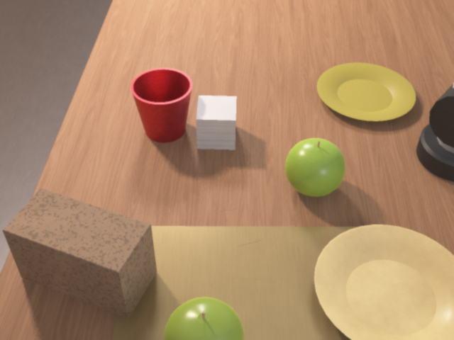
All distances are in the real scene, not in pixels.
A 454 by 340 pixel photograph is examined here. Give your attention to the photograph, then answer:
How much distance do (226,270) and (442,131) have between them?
1.156ft

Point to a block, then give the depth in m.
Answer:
(216, 122), 0.830 m

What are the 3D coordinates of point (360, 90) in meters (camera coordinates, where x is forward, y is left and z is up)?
(0.969, -0.223, 0.134)

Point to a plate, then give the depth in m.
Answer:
(387, 285), 0.688 m

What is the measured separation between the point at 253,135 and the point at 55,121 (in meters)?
1.407

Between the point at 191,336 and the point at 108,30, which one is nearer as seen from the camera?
the point at 191,336

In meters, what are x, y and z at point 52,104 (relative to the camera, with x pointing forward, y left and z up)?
(2.194, 0.662, 0.249)

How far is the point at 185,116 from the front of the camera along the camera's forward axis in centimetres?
85.8

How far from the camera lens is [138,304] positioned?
0.670 m

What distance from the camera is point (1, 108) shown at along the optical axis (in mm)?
2172

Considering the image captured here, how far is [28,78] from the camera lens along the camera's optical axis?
2314mm

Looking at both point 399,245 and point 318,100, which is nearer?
point 399,245

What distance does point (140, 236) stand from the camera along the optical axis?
0.629 metres

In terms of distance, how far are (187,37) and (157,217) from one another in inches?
17.66

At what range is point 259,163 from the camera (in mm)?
845

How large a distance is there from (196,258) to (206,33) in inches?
20.94

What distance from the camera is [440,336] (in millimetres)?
630

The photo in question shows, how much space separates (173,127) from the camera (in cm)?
85.2

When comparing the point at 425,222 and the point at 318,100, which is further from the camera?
the point at 318,100
